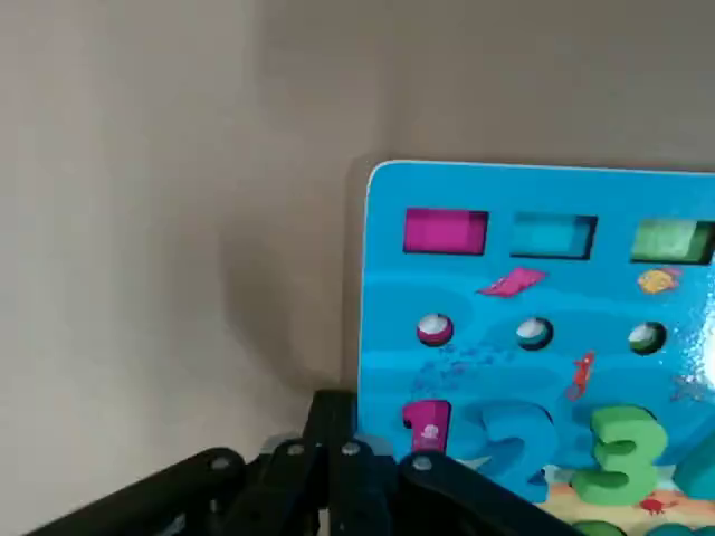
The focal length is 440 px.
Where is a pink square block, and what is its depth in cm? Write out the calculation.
Position in the image: (432, 229)
Endpoints: (406, 229), (485, 233)
Apparent size = √((485 − 406)² + (233 − 229)²) = 79 px
Real size ≈ 2.4 cm
Distance from the camera = focal length × real size / apparent size = 440 × 2.4 / 79 = 13.4 cm
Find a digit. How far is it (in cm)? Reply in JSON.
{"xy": [631, 438], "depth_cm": 14.1}
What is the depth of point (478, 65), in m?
0.122
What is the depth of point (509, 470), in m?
0.147
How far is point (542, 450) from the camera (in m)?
0.144
